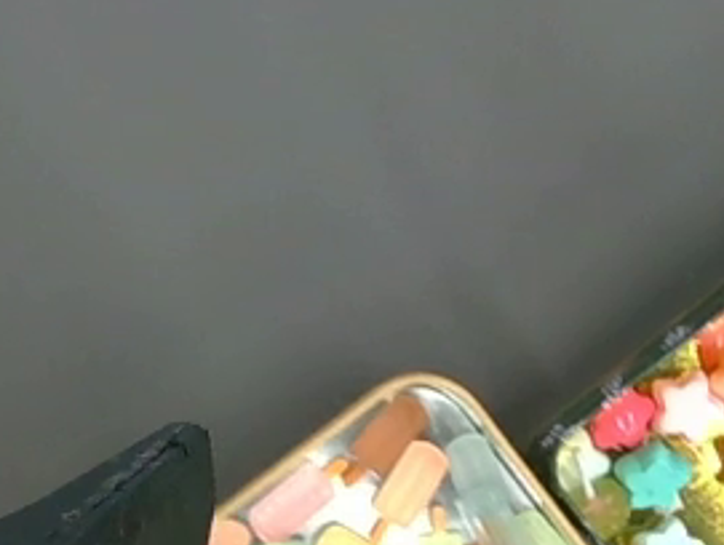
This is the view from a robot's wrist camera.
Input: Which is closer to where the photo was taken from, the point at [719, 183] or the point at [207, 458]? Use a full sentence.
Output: Between the point at [719, 183] and the point at [207, 458], the one more in the foreground is the point at [207, 458].
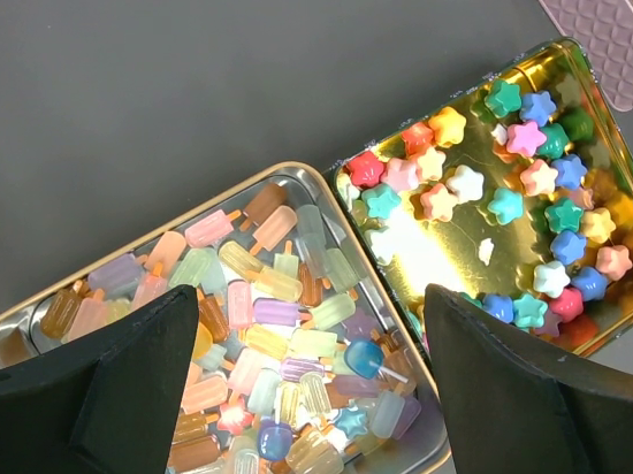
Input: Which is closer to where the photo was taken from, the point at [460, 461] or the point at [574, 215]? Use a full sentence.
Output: Between the point at [460, 461] and the point at [574, 215], the one more in the foreground is the point at [460, 461].
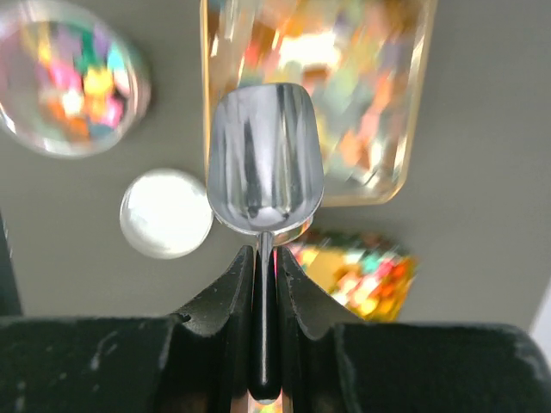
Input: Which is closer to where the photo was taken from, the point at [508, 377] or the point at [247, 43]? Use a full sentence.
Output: Between the point at [508, 377] and the point at [247, 43], the one more in the foreground is the point at [508, 377].
